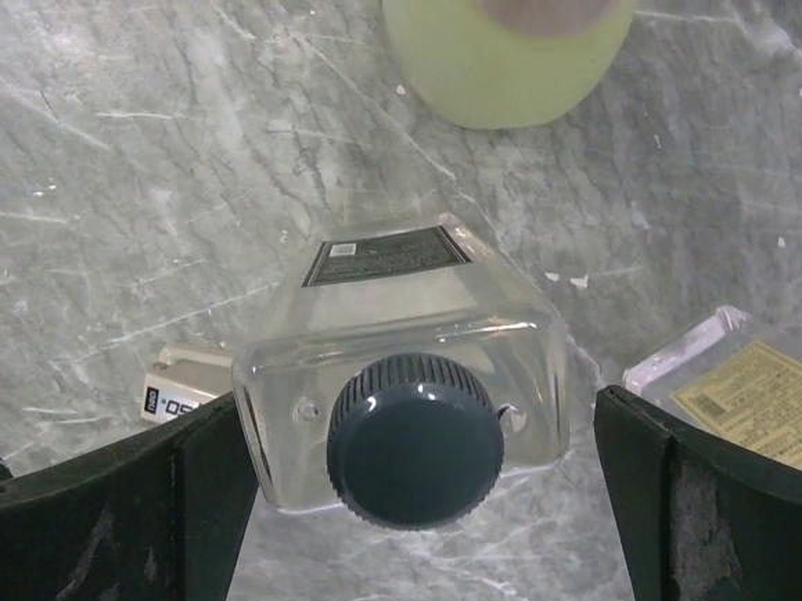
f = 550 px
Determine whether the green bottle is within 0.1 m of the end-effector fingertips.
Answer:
yes
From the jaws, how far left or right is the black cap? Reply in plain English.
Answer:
Approximately 0.004 m left.
